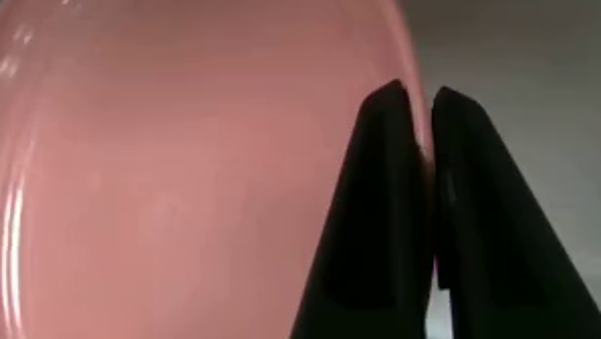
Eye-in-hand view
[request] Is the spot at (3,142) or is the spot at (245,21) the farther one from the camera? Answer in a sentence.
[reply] Of the spot at (3,142) and the spot at (245,21), the one with the larger depth is the spot at (3,142).
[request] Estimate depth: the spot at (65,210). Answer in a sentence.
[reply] From the viewpoint of this photo, the spot at (65,210) is 19.4 cm away.
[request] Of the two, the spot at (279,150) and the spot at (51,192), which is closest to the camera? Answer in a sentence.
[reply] For the spot at (279,150) versus the spot at (51,192), closer to the camera is the spot at (279,150).
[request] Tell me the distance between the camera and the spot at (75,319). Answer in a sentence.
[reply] The spot at (75,319) appears at a camera distance of 19.2 cm.
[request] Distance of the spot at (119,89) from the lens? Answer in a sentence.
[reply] Looking through the camera, the spot at (119,89) is about 18.4 cm away.
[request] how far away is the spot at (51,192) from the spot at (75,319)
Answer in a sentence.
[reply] The spot at (75,319) and the spot at (51,192) sit about 3.6 cm from each other.
